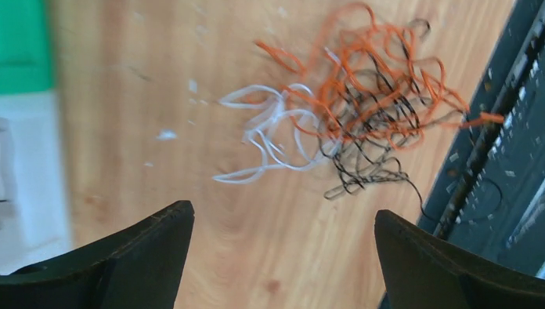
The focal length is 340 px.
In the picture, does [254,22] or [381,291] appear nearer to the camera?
[254,22]

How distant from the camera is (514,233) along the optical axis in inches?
12.29

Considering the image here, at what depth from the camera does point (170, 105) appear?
0.246 m

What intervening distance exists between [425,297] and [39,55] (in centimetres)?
22.6

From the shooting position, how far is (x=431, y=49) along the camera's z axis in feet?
0.803

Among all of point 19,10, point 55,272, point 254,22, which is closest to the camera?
point 55,272

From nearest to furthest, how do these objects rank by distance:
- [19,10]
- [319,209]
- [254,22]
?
[19,10], [254,22], [319,209]

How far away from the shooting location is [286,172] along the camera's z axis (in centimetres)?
27.3

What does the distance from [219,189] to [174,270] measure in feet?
0.487

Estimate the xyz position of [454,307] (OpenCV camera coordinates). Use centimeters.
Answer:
(4.2, 3.6, 7.5)

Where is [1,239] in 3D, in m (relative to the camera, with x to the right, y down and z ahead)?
(-0.186, 0.059, 0.234)

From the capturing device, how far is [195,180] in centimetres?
27.0

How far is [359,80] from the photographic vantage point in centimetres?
24.9

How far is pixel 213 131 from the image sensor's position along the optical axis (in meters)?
0.256

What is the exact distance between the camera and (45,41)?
19.8 centimetres

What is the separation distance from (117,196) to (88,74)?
3.70 inches

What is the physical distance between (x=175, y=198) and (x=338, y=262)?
0.527 feet

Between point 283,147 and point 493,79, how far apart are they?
174mm

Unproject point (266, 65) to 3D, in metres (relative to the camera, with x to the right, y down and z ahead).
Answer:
(-0.004, -0.062, 0.240)

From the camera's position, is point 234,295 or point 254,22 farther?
point 234,295

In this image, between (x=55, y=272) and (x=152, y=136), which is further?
(x=152, y=136)

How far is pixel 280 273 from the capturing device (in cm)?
31.2

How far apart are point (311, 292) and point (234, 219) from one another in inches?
4.50
